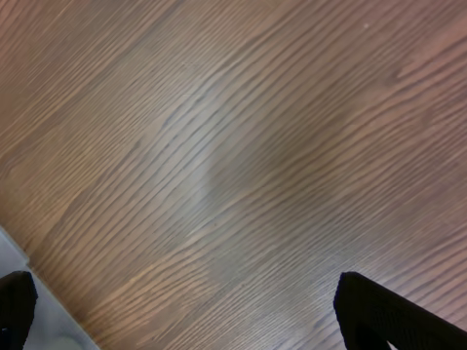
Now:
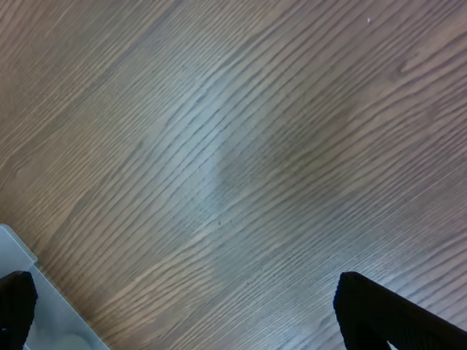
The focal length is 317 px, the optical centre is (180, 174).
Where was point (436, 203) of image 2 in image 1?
[429, 207]
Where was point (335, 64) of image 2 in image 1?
[333, 69]
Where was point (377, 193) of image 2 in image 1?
[372, 197]
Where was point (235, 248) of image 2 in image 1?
[231, 249]
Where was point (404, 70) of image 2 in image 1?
[399, 76]
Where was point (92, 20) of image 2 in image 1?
[91, 19]
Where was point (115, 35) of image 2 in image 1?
[114, 34]
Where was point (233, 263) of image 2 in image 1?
[228, 265]
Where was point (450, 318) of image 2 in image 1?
[445, 319]
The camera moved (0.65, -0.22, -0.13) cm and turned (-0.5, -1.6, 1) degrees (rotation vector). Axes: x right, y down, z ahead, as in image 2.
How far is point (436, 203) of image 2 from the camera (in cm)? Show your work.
Same point in image 1: (429, 207)
Lens distortion: small
With the camera's turn undone = (429, 207) rotated by (0.5, 1.6, -1) degrees = (444, 200)
Parallax in x = 444 − 436 = 8 px, too small to triangulate
Depth by eye ≈ 31.2 cm
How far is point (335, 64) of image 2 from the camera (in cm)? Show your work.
Same point in image 1: (333, 69)
Lens distortion: small
With the camera's turn undone = (333, 69) rotated by (0.5, 1.6, -1) degrees = (343, 62)
Parallax in x = 343 − 335 = 8 px, too small to triangulate
Depth by eye ≈ 31.5 cm
